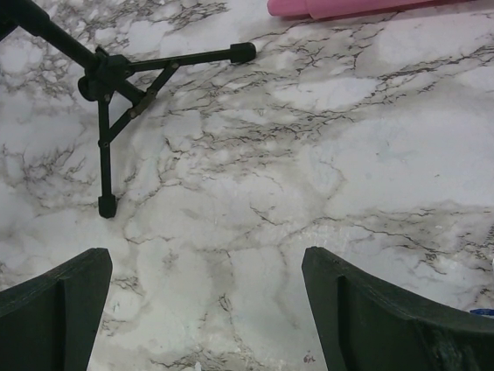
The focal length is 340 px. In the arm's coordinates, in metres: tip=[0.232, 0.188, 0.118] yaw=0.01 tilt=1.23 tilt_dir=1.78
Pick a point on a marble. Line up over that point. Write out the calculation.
Marble: at (349, 143)
Spot straight below the gripper: (283, 279)
Gap right in the picture ≈ 0.054 m
Gap up in the picture ≈ 0.088 m
Picture right, in the arm's axes = (cos(yaw), sin(yaw)) = (cos(0.01), sin(0.01)) = (1.000, 0.010)
Picture up, in the arm's axes = (-sin(yaw), cos(yaw)) = (-0.010, 1.000)
Move = gap right · picture right + gap up · picture up = 0.054 · (1.000, 0.010) + 0.088 · (-0.010, 1.000) = (0.053, 0.089) m
New position = tip + move = (0.232, 0.188) + (0.053, 0.089) = (0.285, 0.277) m
Distance to move = √(0.053² + 0.089²) = 0.104 m
Already lined up (within 0.02 m)? 0.104 ≥ 0.02, so no
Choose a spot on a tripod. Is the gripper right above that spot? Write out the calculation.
Tripod: at (107, 72)
Spot straight below the gripper: (283, 279)
Gap right in the picture ≈ -0.117 m
Gap up in the picture ≈ 0.170 m
Picture right, in the arm's axes = (cos(yaw), sin(yaw)) = (cos(0.01), sin(0.01)) = (1.000, 0.010)
Picture up, in the arm's axes = (-sin(yaw), cos(yaw)) = (-0.010, 1.000)
Move = gap right · picture right + gap up · picture up = -0.117 · (1.000, 0.010) + 0.170 · (-0.010, 1.000) = (-0.119, 0.169) m
New position = tip + move = (0.232, 0.188) + (-0.119, 0.169) = (0.113, 0.357) m
Distance to move = √((-0.119)² + 0.169²) = 0.207 m
Lined up (within 0.02 m)? 0.207 ≥ 0.02, so no
